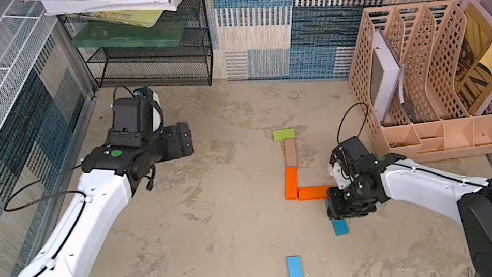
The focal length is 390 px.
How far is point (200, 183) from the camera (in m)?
1.011
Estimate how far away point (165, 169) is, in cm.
103.8
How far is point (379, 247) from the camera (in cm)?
90.2
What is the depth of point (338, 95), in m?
1.193
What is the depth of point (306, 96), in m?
1.196
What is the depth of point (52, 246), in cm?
46.0
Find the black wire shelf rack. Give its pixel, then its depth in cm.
(113, 67), 121.0 cm
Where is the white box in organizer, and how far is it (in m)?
(385, 69), 0.960 m
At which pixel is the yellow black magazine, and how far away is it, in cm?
(477, 74), 99.5 cm
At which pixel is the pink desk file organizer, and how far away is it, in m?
(410, 99), 1.150 m
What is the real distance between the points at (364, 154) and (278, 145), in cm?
34.2
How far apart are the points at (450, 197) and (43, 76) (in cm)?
98.7
